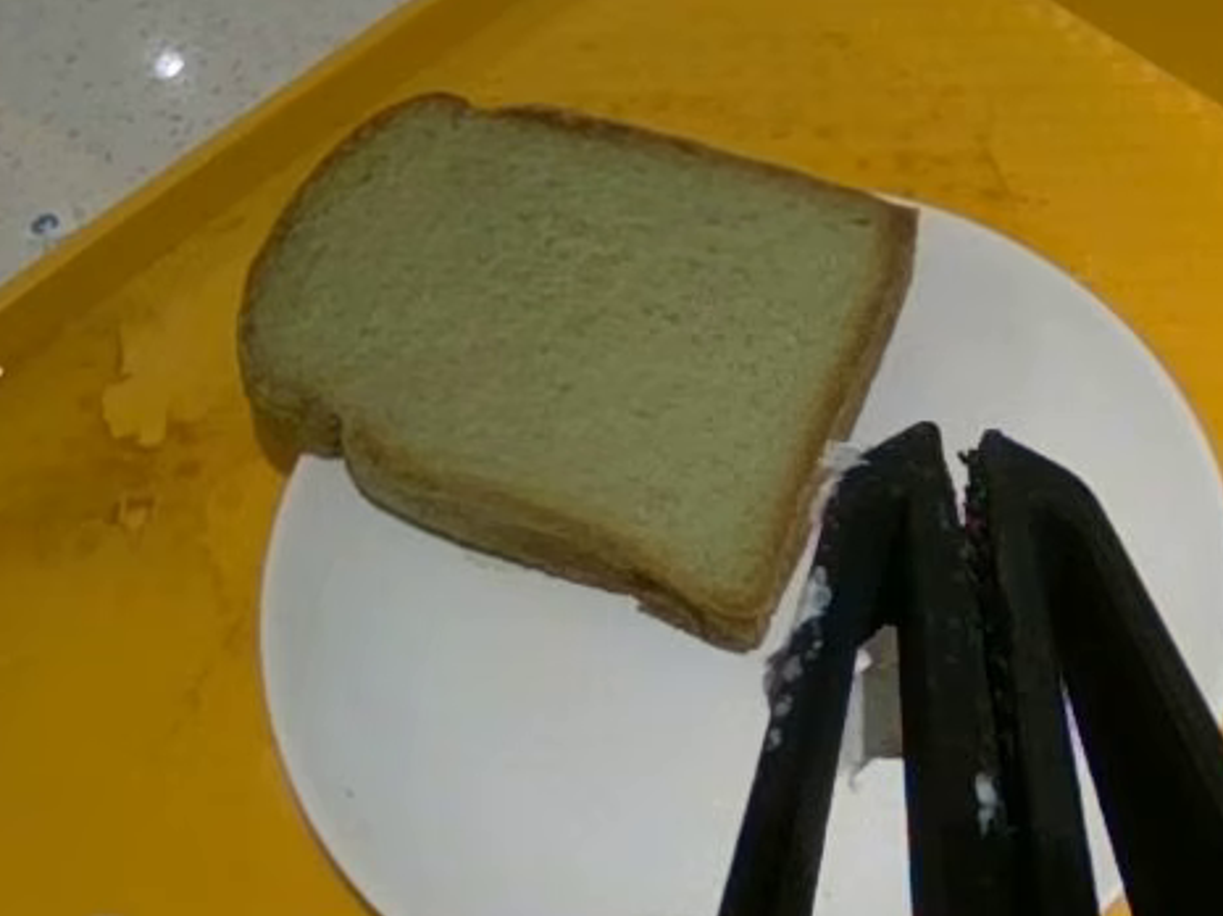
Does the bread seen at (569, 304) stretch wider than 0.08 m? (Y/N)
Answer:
Y
